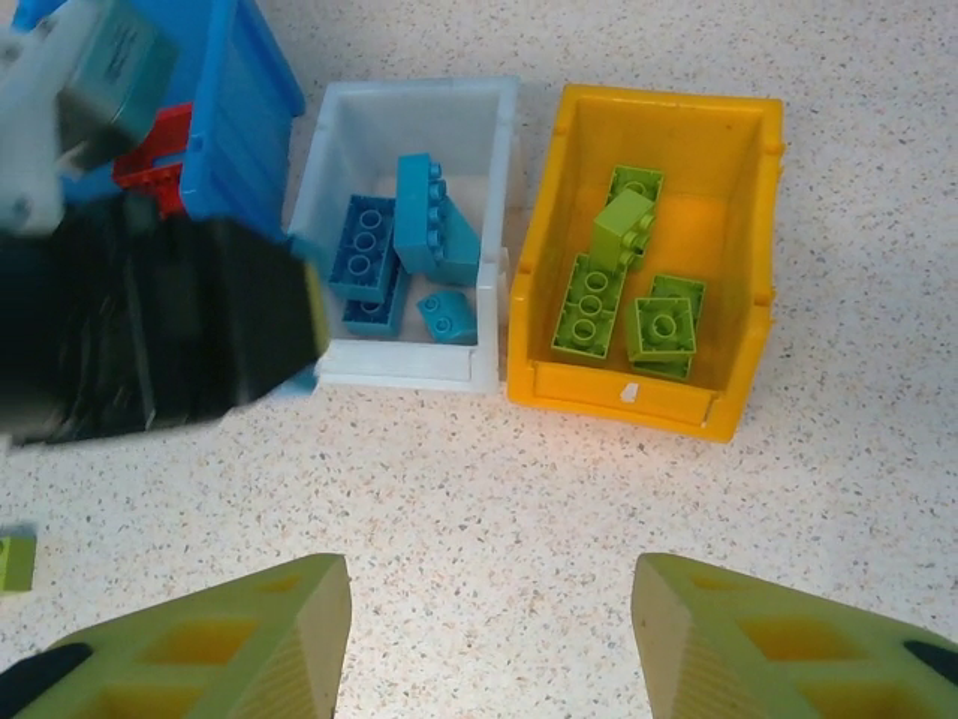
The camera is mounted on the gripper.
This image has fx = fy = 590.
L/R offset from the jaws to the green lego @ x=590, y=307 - Right 6.3 cm.
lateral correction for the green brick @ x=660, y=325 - Right.
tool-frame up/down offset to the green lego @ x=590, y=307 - Down 5.3 cm.
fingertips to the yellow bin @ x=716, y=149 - 32.5 cm.
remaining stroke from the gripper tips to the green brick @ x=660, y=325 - 23.3 cm.
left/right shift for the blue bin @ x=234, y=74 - Left 15.8 cm.
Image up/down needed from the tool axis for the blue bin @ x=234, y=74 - Up.
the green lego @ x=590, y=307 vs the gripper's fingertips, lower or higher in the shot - Higher.
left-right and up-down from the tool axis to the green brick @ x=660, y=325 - Right 9.7 cm, then down 5.1 cm.
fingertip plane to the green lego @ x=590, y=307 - 26.4 cm.
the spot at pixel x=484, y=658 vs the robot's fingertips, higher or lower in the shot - Lower.
